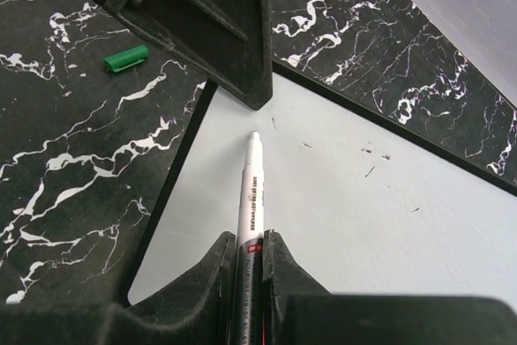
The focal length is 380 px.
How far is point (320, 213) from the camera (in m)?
0.23
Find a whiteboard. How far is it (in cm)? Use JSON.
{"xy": [394, 224], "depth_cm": 23.7}
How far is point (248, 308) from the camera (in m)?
0.11
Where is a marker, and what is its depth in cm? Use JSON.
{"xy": [246, 330], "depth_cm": 10.9}
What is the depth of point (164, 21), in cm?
15.2
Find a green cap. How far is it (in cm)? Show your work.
Location: (130, 58)
Edge pixels: (106, 66), (147, 52)
Apparent size = sqrt((147 - 106)^2 + (66 - 52)^2) = 43 px
Actual size: about 4.1 cm
Depth = focal length * actual size / apparent size = 380 * 4.1 / 43 = 36.2 cm
